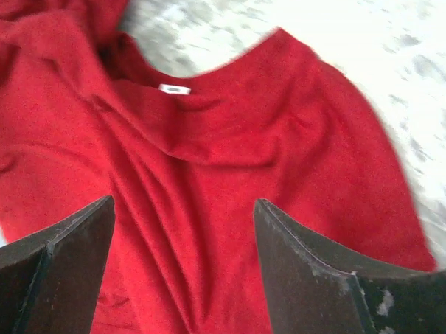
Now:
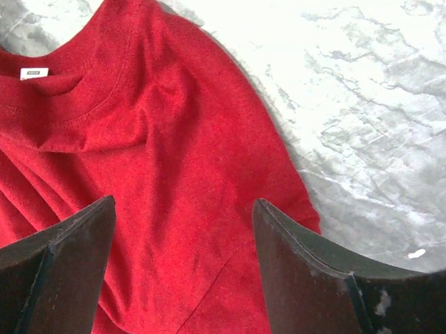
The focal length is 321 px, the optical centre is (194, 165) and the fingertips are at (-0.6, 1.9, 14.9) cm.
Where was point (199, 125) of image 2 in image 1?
[327, 159]
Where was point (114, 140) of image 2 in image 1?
[238, 159]
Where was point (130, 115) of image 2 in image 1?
[258, 139]
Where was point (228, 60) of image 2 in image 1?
[367, 108]
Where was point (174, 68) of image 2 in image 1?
[315, 107]
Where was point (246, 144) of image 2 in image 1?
[371, 184]
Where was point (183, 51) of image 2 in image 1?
[330, 94]
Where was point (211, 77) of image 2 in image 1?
[349, 120]
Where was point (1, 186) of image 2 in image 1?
[119, 180]
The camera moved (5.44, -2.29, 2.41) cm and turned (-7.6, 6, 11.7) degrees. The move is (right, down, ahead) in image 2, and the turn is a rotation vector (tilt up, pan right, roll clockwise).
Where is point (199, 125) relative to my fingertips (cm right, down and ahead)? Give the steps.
In image 1: (327, 159)
Lens distortion: small
With the camera's turn undone = (327, 159) rotated by (7.6, -6, -11.7) degrees = (283, 94)
Shift in x = 283 − 199 = 84 px
Pixels from centre = 283 − 194 = 89 px
Depth = (focal length × move right − pixels from centre × move ahead) ÷ shift = (321 × 5.44 − 89 × 2.41) ÷ 84 = (1746.24 − 214.49) ÷ 84 = 1531.75 ÷ 84 = 18.2 cm
Right of the camera = (x − centre x) × depth ÷ focal length = (199 − 194) × 18.2 ÷ 321 = 0.3 cm
Down from the camera = (y − centre y) × depth ÷ focal length = (125 − 165) × 18.2 ÷ 321 = -2.3 cm
From the fingertips = (right, down, depth) − fingertips = (0.3, -2.3, 18.2) − (-0.6, 1.9, 14.9) = (0.9, -4.2, 3.3) cm
Between the fingers? no
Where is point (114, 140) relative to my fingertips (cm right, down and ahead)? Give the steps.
In image 1: (238, 159)
Lens distortion: small
With the camera's turn undone = (238, 159) rotated by (7.6, -6, -11.7) degrees = (198, 111)
Shift in x = 198 − 114 = 84 px
Pixels from centre = 198 − 194 = 4 px
Depth = (focal length × move right − pixels from centre × move ahead) ÷ shift = (321 × 5.44 − 4 × 2.41) ÷ 84 = (1746.24 − 9.64) ÷ 84 = 1736.6 ÷ 84 = 20.7 cm
Right of the camera = (x − centre x) × depth ÷ focal length = (114 − 194) × 20.7 ÷ 321 = -5.2 cm
Down from the camera = (y − centre y) × depth ÷ focal length = (140 − 165) × 20.7 ÷ 321 = -1.6 cm
From the fingertips = (right, down, depth) − fingertips = (-5.2, -1.6, 20.7) − (-0.6, 1.9, 14.9) = (-4.6, -3.5, 5.8) cm
Between the fingers? no
